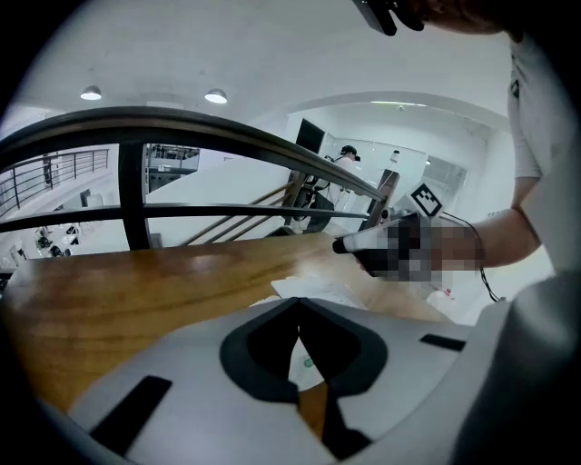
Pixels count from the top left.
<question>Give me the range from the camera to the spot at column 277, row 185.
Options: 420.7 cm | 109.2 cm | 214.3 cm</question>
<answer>214.3 cm</answer>
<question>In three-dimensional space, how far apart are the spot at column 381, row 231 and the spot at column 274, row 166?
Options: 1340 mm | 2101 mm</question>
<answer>2101 mm</answer>
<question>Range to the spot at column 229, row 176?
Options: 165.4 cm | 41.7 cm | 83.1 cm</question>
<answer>165.4 cm</answer>
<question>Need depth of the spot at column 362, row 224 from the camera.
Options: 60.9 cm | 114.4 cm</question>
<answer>114.4 cm</answer>
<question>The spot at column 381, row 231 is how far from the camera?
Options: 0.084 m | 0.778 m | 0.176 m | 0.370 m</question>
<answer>0.176 m</answer>
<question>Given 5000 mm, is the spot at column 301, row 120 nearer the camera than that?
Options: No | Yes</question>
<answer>Yes</answer>
